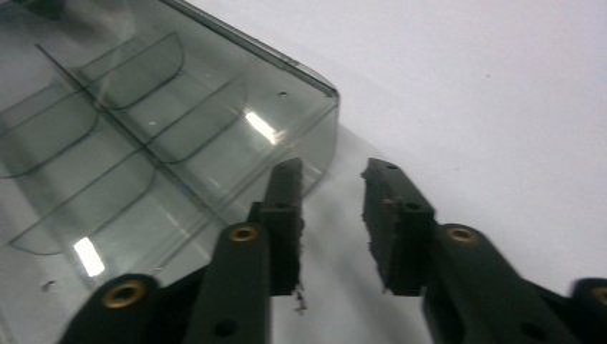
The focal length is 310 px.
Operator: Which lies at the greater depth: the box at <143, 144> or the spot at <560, 185>?
Robot: box at <143, 144>
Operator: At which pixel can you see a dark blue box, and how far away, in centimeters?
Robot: Dark blue box not found
Operator: Not the pixel distance, the real one: how far is the spot at <488, 214> from the spot at <103, 250> (centimeters)? Round it.
Robot: 18
Operator: What's the depth of the spot at <387, 59> in this frame (centimeters)? Round it.
Robot: 20
